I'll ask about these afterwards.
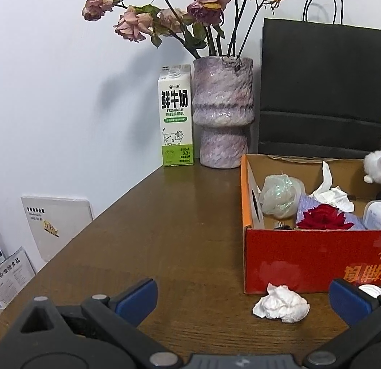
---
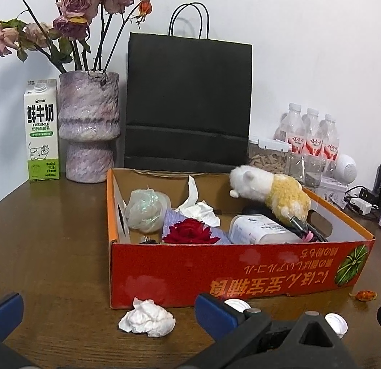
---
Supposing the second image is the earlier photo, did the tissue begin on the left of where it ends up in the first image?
Yes
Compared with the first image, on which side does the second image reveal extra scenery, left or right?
Right
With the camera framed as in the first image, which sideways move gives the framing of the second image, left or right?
Right
